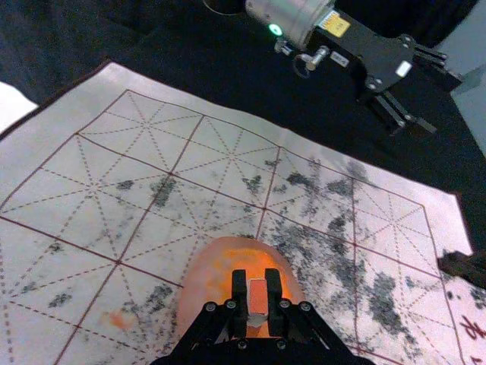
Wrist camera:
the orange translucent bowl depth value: 8.8 inches
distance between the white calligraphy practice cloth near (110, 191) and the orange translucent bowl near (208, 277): 4.6 inches
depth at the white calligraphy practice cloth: 10.3 inches
